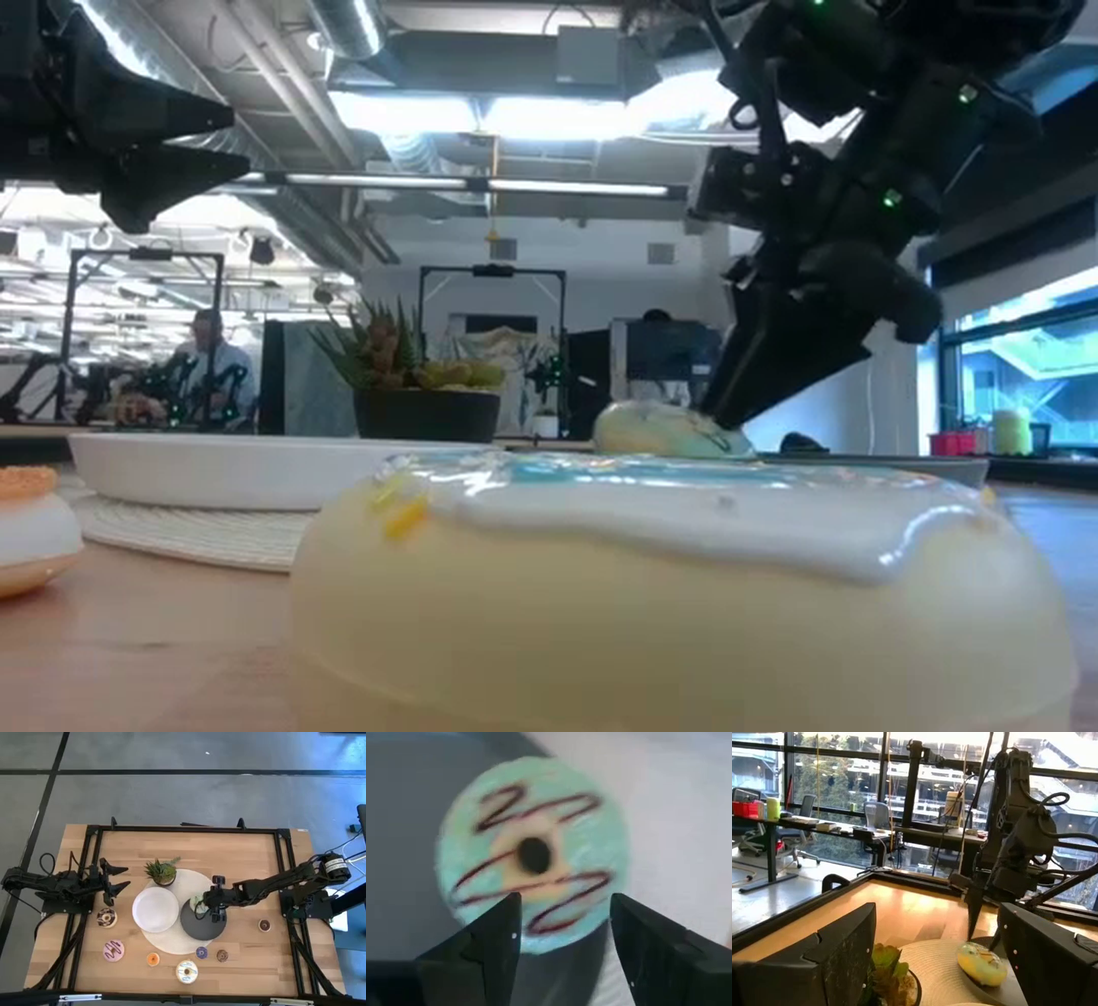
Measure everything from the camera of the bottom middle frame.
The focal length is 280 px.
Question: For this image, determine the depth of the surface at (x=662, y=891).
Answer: 17.3cm

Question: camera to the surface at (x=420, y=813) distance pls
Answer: 13.6cm

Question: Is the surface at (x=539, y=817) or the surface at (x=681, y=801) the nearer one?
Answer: the surface at (x=539, y=817)

